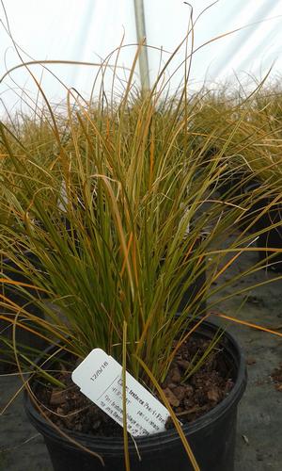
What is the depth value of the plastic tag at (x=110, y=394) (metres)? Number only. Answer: 0.591
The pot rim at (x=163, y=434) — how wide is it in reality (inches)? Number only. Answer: 6.3
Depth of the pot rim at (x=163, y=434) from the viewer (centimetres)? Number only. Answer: 58.1
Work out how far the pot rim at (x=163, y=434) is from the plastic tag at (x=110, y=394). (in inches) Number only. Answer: 2.0
